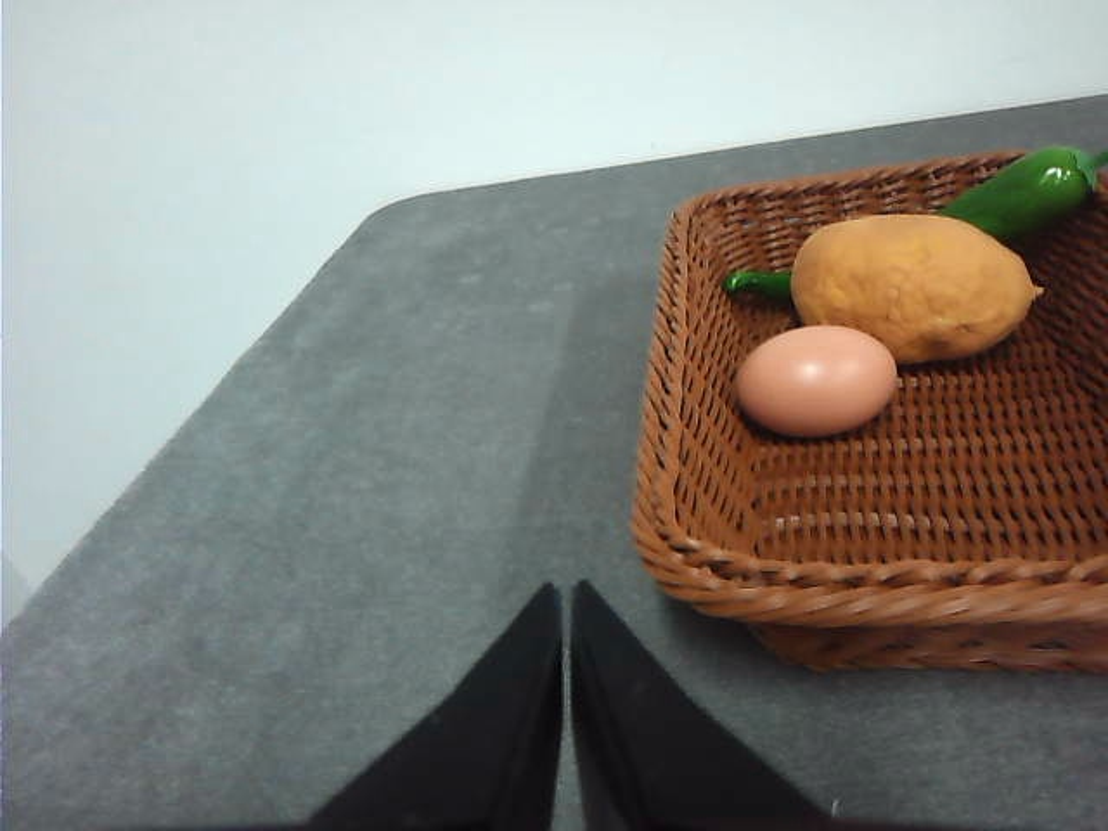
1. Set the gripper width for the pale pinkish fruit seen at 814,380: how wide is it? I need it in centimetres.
6.0 centimetres
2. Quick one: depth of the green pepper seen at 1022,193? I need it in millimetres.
344 millimetres
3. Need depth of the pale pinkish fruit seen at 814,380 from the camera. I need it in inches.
11.5 inches
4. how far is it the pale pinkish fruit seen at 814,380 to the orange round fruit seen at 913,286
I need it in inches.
2.3 inches
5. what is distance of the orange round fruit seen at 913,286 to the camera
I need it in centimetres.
30.7 centimetres
